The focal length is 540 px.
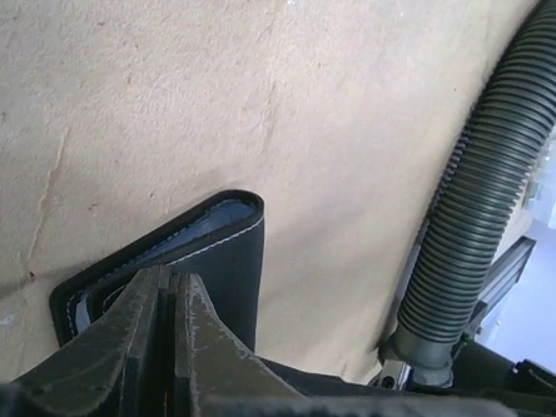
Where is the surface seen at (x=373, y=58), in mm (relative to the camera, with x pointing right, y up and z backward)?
(40, 65, -240)

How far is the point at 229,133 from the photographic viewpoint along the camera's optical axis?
0.18 metres

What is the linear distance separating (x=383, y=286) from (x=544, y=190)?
360 mm

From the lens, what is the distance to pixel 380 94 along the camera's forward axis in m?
0.26

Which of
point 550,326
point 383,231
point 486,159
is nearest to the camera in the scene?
point 383,231

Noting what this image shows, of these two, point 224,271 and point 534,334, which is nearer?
point 224,271

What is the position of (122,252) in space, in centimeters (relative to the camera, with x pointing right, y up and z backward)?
(-4.8, -1.3, -16.0)

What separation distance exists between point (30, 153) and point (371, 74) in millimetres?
164

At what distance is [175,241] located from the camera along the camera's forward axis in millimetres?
170

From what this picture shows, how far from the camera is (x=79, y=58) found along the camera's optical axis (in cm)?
12.2

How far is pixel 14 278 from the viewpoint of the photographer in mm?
133

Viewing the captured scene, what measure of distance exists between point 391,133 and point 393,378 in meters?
0.23

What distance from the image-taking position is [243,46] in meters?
0.17

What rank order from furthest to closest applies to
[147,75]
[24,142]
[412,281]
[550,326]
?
[550,326] > [412,281] > [147,75] > [24,142]

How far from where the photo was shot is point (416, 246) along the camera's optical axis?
409 mm

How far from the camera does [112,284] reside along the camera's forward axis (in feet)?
0.50

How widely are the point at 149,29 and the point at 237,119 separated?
0.05 meters

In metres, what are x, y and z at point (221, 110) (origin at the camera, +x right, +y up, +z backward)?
(-0.019, 0.031, -0.172)

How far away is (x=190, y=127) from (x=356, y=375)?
31.7cm

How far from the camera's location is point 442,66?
12.05 inches

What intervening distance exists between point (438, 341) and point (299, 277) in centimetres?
17.8

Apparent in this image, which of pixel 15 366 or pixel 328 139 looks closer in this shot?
pixel 15 366
